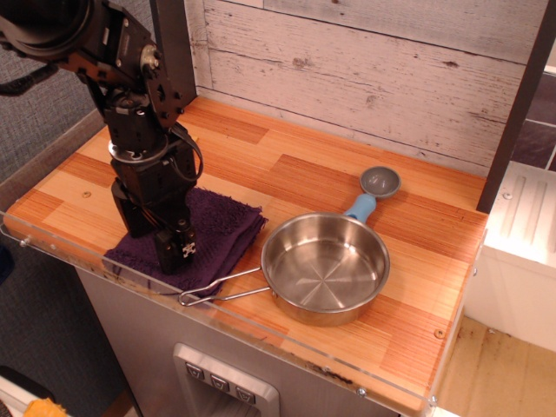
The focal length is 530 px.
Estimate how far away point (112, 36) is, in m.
0.288
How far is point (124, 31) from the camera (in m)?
0.287
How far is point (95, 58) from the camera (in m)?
0.277
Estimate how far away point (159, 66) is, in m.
0.321
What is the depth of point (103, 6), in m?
0.273
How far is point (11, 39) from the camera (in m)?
0.265
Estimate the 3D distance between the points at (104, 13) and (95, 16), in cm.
3.2
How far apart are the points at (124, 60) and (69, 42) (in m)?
0.048
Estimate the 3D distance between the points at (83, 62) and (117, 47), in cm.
2.0
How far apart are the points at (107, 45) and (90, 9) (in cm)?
4.6
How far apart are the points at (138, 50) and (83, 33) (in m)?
0.060
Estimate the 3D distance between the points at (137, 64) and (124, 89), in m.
0.021
